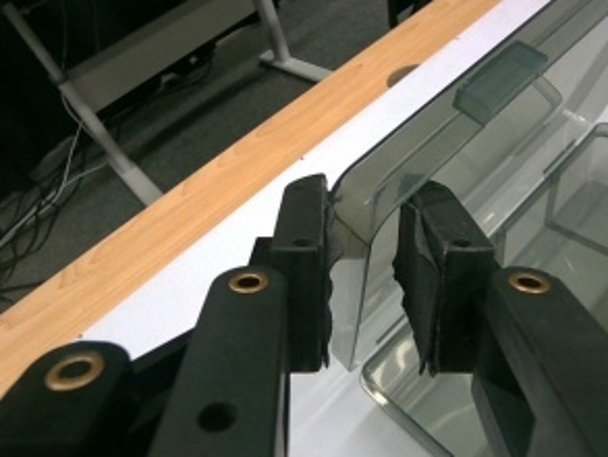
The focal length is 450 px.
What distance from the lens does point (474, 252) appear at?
77 mm

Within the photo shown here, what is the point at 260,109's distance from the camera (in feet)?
5.66

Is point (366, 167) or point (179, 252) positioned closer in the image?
point (366, 167)

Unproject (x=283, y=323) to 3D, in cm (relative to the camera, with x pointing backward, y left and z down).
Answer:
(-6.6, 0.3, 1.4)

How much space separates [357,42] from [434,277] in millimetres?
1953

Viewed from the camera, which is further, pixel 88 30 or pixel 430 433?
pixel 88 30

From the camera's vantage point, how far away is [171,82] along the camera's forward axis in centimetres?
207.5

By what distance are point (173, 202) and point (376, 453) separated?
27.7 cm

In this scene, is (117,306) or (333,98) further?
(333,98)

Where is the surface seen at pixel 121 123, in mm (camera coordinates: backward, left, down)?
(-1939, 761, -439)

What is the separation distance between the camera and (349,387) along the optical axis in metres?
0.23

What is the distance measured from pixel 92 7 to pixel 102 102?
0.34 m

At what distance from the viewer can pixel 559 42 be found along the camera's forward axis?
0.12 meters

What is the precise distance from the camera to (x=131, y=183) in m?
1.58

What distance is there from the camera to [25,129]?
5.878 feet

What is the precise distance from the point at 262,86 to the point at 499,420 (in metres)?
1.89

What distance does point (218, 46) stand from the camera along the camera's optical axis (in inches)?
85.97
